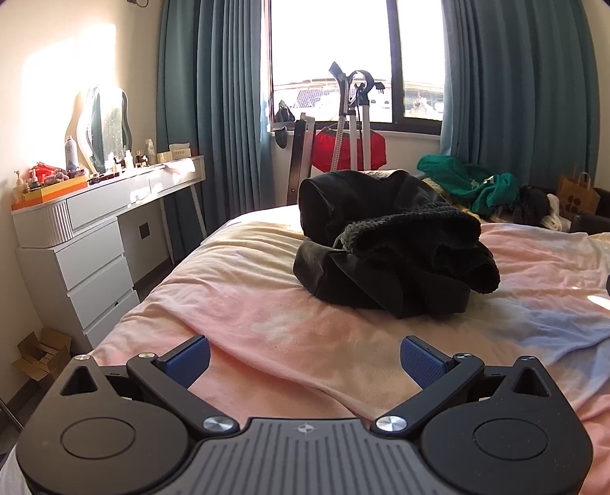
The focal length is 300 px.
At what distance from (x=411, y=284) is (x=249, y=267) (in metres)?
0.267

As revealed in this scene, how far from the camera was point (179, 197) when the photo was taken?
1.968m

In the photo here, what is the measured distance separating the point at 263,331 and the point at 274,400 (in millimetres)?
103

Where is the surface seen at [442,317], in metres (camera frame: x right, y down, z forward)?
(0.181, 0.089, 0.351)

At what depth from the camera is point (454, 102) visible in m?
1.392

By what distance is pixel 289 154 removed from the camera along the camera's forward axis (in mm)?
1848

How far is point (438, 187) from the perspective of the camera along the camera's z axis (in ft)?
4.709

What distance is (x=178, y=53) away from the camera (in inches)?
64.56

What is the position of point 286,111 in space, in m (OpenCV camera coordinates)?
(-0.123, -0.937, 1.880)

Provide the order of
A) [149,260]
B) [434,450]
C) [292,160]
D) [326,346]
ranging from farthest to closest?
[149,260]
[292,160]
[326,346]
[434,450]

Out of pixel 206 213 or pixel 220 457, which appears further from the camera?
pixel 206 213

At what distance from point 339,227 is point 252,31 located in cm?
183.2

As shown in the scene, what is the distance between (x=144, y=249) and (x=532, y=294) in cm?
205.0

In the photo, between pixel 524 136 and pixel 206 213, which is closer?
pixel 524 136

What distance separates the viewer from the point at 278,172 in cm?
189.5

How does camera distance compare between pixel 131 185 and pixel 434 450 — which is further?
pixel 131 185

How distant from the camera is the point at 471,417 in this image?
5.5 centimetres

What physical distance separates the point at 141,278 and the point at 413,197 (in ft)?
6.110

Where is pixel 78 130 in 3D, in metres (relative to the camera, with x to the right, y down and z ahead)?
(-1.185, -0.639, 1.121)

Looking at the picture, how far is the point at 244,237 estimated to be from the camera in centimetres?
60.3

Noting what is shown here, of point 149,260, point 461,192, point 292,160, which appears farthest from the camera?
point 149,260

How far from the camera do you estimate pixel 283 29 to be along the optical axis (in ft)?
5.610

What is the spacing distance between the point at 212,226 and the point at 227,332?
1.772 meters
